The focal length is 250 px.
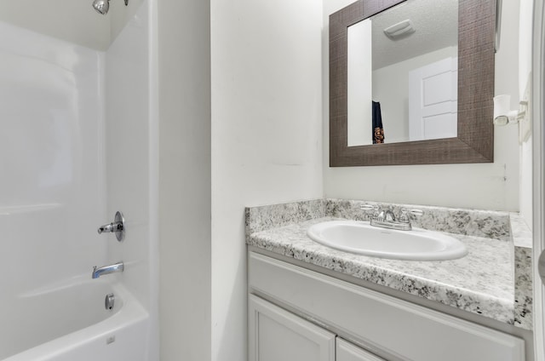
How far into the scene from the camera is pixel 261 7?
3.12ft

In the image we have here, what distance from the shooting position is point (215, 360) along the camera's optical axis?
800 mm

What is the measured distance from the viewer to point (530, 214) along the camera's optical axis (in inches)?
21.4

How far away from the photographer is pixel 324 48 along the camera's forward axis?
1.26 meters

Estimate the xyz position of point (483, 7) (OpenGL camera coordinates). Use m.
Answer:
(0.71, 0.58, -0.84)

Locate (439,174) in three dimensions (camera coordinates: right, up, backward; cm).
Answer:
(63, 2, -93)

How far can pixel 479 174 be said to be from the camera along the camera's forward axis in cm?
85

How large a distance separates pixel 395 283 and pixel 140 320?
3.27 feet

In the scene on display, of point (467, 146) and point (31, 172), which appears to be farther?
point (31, 172)

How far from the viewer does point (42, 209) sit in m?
1.41

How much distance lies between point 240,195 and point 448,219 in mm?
730

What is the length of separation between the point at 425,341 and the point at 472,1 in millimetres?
1088

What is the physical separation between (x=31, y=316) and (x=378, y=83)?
6.96 ft

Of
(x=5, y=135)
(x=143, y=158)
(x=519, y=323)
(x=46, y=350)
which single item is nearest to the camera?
(x=519, y=323)

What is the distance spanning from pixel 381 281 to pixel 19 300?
5.94ft

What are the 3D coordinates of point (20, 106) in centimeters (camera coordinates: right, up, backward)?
(-137, 40, -135)

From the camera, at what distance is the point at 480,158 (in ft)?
2.74

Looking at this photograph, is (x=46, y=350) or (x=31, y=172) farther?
(x=31, y=172)

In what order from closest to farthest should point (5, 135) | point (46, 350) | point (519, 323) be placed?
point (519, 323)
point (46, 350)
point (5, 135)

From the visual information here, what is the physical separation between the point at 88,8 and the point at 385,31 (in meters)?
1.78

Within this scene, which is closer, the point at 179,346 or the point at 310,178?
the point at 179,346

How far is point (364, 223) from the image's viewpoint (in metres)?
1.00

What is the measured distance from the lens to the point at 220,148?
81cm
